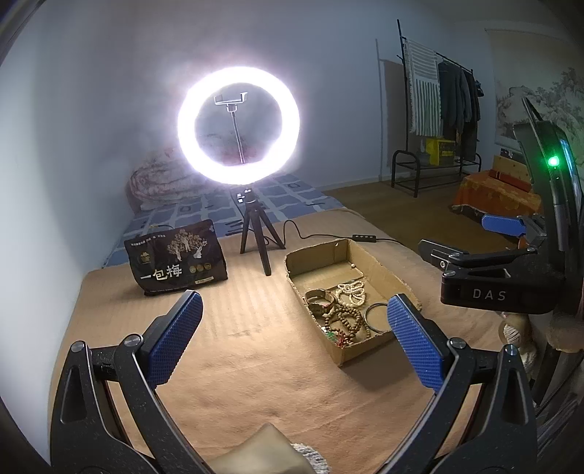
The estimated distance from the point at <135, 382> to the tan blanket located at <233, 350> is 14 in.
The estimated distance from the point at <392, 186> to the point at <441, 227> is 34 in.
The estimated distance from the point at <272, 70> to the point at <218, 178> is 60 in.
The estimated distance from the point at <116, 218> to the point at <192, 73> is 45 in.
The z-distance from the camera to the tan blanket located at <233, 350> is 14 in.
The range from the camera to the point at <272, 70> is 57 in.
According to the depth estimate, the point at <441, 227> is 51 in from the camera.
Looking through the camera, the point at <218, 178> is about 18 in away.
